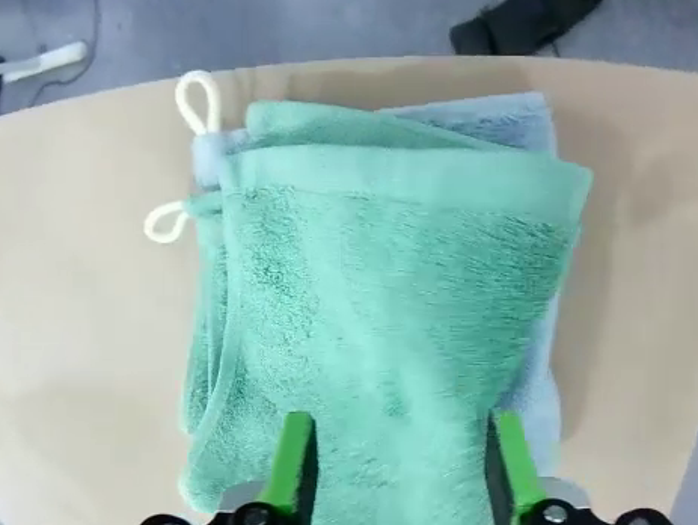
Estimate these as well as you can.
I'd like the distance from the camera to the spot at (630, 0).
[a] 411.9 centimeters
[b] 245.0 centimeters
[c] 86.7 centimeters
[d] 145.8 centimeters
[c] 86.7 centimeters
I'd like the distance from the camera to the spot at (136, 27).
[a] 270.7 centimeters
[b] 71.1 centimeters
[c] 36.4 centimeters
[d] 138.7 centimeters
[d] 138.7 centimeters
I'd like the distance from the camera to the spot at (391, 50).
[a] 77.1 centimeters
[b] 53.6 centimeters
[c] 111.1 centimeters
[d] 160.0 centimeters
[c] 111.1 centimeters
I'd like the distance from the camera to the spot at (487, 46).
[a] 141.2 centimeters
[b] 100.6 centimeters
[b] 100.6 centimeters
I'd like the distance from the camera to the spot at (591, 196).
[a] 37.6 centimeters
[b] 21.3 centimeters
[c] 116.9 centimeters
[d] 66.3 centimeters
[b] 21.3 centimeters
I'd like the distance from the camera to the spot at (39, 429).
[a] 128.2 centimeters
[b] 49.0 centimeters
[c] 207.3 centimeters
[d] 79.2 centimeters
[b] 49.0 centimeters
